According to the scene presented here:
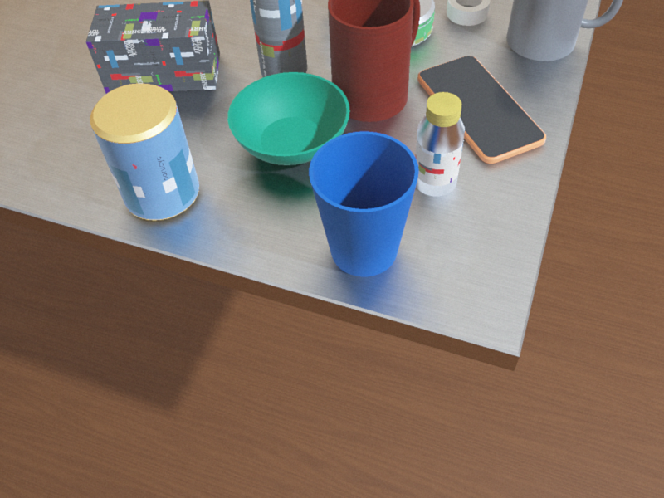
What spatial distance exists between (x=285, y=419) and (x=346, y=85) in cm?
70.9

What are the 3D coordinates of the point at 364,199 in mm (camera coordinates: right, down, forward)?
(29, -44, 622)

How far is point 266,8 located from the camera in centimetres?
68.9

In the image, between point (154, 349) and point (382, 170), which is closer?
point (382, 170)

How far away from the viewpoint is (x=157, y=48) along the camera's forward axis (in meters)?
0.72

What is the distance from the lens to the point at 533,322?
4.339 ft

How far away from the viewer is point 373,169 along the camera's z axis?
1.954 feet

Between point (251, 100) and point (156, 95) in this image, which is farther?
point (251, 100)

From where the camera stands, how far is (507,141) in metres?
0.69

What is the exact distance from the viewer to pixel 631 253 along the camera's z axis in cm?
140.9

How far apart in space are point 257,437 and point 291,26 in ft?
2.47

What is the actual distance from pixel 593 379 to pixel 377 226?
869 mm

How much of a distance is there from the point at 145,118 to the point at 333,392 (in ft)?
2.56

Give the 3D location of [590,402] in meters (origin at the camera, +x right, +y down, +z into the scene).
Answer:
(0.457, 0.271, 1.222)

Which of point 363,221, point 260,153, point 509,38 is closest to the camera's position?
point 363,221

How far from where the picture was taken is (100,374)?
1293 mm

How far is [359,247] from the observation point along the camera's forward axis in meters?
0.57
